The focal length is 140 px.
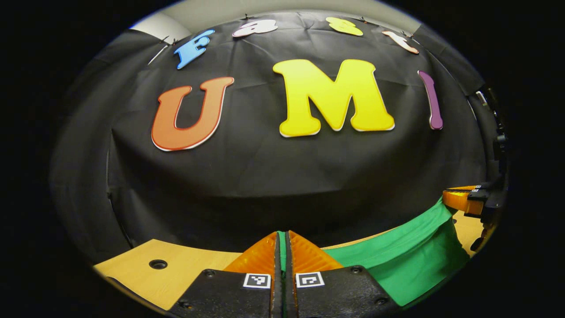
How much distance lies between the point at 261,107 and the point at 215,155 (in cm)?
15.3

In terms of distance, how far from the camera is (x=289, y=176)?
0.899 feet

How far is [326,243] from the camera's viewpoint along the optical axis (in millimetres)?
271

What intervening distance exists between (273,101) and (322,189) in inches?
9.29

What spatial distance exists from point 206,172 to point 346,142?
1.014 feet

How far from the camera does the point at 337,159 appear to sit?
27.4 centimetres

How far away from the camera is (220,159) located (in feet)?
0.911

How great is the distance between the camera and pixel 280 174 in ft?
0.899

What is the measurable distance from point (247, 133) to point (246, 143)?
24mm

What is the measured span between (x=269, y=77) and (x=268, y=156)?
22.2 centimetres

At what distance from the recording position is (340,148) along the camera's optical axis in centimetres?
27.5

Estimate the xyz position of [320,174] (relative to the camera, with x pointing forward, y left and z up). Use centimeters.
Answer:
(27.4, -7.5, -3.1)

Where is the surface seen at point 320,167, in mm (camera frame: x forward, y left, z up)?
(274, -75, -16)

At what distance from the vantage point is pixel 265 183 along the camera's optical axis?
27.5 cm

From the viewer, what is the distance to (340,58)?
0.282 metres

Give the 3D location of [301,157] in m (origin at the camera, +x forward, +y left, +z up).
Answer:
(0.275, -0.037, 0.007)

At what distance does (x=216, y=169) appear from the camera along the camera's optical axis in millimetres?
277

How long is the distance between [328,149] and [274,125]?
12.3 centimetres
